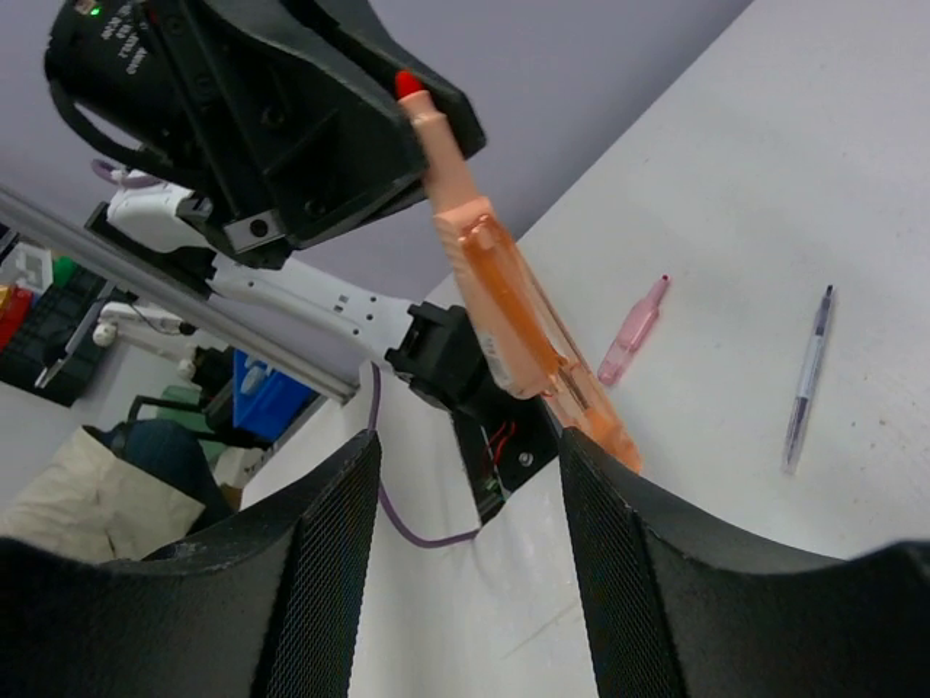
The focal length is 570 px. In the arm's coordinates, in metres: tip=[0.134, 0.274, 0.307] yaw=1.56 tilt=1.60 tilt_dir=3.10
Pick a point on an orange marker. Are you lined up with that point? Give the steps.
Orange marker: pixel (534, 359)
Spot straight below the gripper: (860, 654)
Error right in the picture: about 0.027 m (measured in the arm's xy plane; from this camera angle, the point appears left of the landing spot)
Error up in the picture: about 0.003 m
Picture right, in the arm's axes = (cos(yaw), sin(yaw)) = (cos(1.56), sin(1.56)) = (0.011, 1.000)
Picture up, in the arm's axes = (-sin(yaw), cos(yaw)) = (-1.000, 0.011)
Move = error right * picture right + error up * picture up = 0.027 * (0.011, 1.000) + 0.003 * (-1.000, 0.011) = (-0.003, 0.027) m
New position = tip + move = (0.134, 0.274) + (-0.003, 0.027) = (0.131, 0.301) m
Length of the move = sqrt((-0.003)^2 + 0.027^2) = 0.027 m
Lined up (within 0.02 m)? 0.027 >= 0.02, so no
